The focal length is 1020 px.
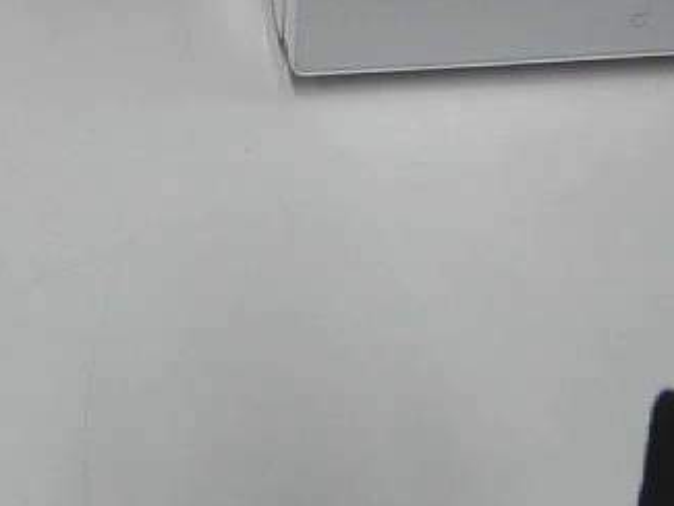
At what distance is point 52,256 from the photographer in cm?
44.2

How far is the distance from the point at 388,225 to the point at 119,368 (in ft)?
0.457

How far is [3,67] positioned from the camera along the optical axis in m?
0.523

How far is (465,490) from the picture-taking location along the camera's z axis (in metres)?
0.385

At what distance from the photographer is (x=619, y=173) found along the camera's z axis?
49.8cm

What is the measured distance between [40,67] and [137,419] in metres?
0.224

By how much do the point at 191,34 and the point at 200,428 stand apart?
0.245 metres

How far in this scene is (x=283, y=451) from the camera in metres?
0.390

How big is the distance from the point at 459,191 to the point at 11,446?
9.07 inches

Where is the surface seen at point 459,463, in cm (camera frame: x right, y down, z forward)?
(4.4, 7.8, 39.2)

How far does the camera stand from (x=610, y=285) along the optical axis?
453 mm

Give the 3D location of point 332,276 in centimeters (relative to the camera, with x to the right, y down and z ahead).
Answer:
(-0.2, 1.0, 44.6)

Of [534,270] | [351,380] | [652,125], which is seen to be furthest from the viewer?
[652,125]

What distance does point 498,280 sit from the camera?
0.451 meters

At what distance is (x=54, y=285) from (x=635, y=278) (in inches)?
9.79

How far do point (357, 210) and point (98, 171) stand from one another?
12.5 cm

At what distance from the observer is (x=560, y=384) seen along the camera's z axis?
16.46 inches

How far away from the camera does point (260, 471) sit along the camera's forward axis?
38.3 cm

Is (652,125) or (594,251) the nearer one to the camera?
(594,251)

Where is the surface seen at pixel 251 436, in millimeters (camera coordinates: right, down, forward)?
(-33, 70, 393)

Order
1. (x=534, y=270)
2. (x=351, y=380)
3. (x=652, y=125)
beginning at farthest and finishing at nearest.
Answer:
(x=652, y=125) → (x=534, y=270) → (x=351, y=380)

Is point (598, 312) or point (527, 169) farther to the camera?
point (527, 169)

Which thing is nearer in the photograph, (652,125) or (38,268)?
(38,268)
